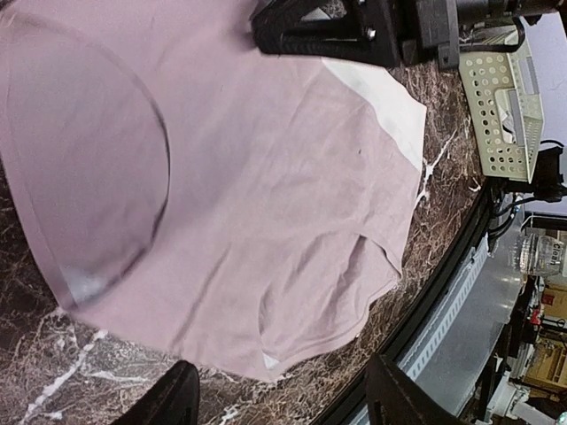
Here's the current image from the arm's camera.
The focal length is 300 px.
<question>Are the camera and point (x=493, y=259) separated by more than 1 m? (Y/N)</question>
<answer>N</answer>
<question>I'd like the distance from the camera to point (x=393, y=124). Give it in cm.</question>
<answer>Roughly 25.3 cm</answer>
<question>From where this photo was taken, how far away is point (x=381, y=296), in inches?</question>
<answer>Roughly 10.4 in</answer>
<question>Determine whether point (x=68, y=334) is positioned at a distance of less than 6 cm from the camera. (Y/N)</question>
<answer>N</answer>
